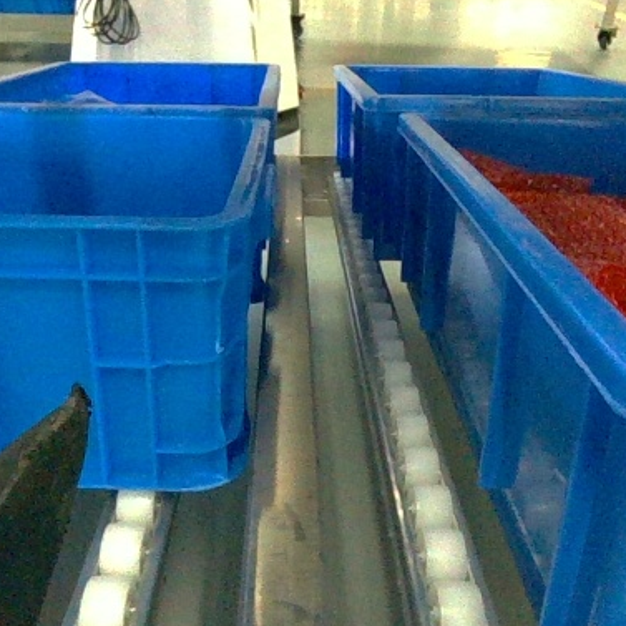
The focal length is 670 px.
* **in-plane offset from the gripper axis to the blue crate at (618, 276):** Right by 21 centimeters, then down by 15 centimeters
